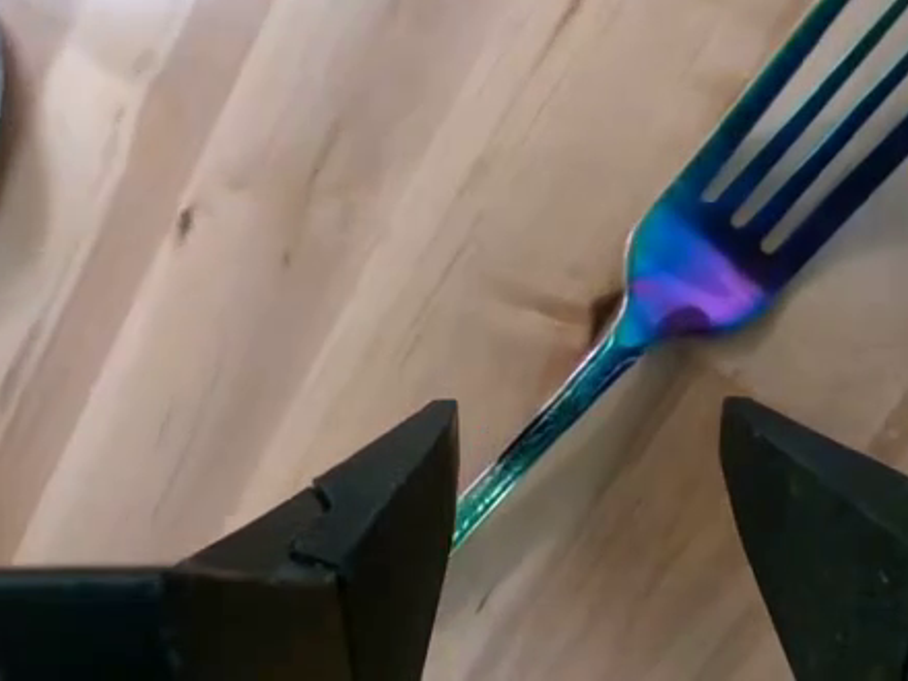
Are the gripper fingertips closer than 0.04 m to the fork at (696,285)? Yes
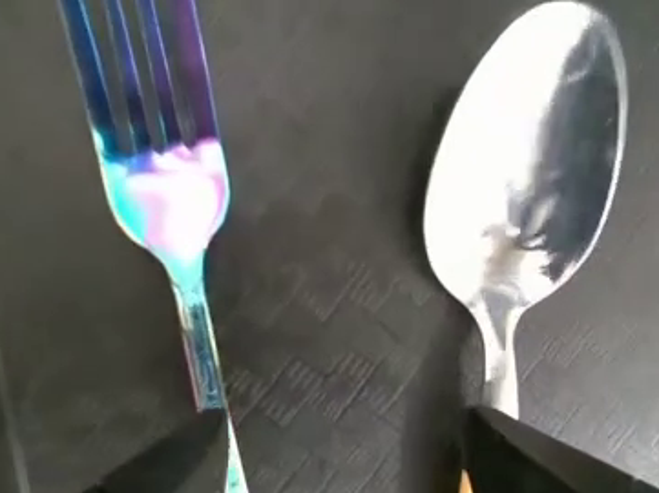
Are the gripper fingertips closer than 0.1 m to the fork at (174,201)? Yes
